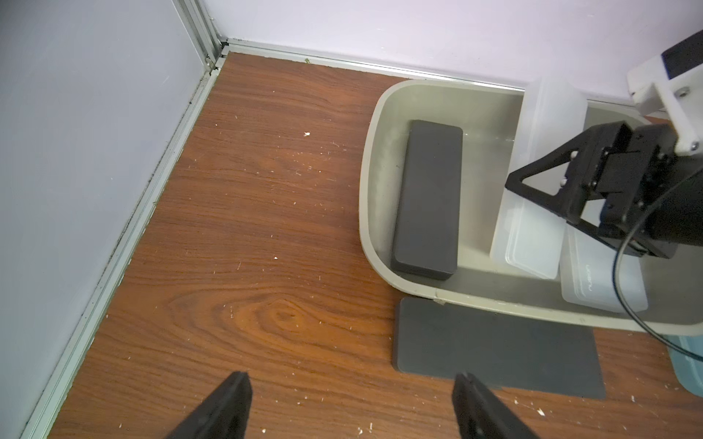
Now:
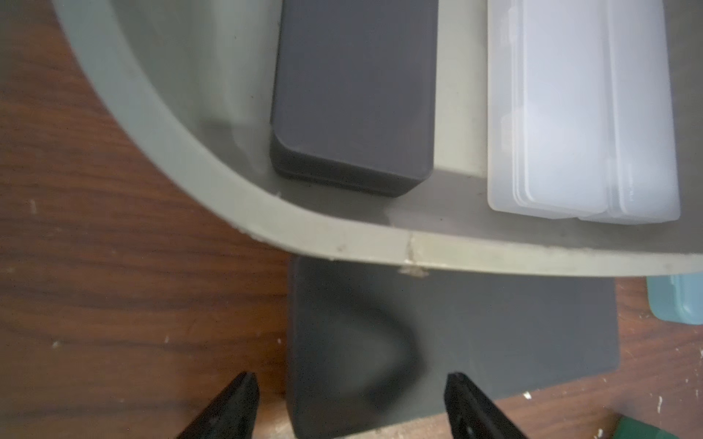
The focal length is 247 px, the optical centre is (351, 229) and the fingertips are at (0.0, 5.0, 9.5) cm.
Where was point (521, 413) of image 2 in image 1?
[536, 423]
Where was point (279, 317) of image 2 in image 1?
[391, 328]
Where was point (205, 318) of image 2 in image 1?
[363, 322]
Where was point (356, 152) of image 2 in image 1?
[424, 262]
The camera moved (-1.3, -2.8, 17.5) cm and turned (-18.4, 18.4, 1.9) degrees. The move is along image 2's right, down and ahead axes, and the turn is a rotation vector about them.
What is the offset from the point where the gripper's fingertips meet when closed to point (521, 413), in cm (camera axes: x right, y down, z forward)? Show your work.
Match in image 1: (536, 423)
Lens distortion: small
Without the rotation = (536, 423) rotated by (18.4, -18.4, -1.9) degrees = (419, 297)
Disparity in y = 297 - 413 = -116 px
Pixels from centre = 297 - 229 = 68 px
Depth = (focal length · move down - pixels from centre · move ahead) / disparity = (247 · (-2.8) - 68 · 17.5) / (-116) = (-691.6 - 1190) / (-116) = -1881.6 / (-116) = 16.2 cm
Right of the camera ≈ 11.3 cm
Down from the camera ≈ 11.3 cm
Offset = (right, down, depth) - fingertips = (11.3, 11.3, 16.2) - (0.0, 5.0, 9.5) = (11.3, 6.3, 6.7) cm
If I closed now, would that point be between the fingertips? no
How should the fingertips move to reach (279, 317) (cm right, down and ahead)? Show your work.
Match in image 1: (391, 328)
Lens distortion: small, but non-square pixels can throw off triangulation
Depth ≈ 11.2 cm
Right of the camera ≈ -3.3 cm
Down from the camera ≈ 3.7 cm
Offset = (right, down, depth) - fingertips = (-3.3, 3.7, 11.2) - (0.0, 5.0, 9.5) = (-3.3, -1.3, 1.7) cm
If I closed now, would that point be between the fingertips? no
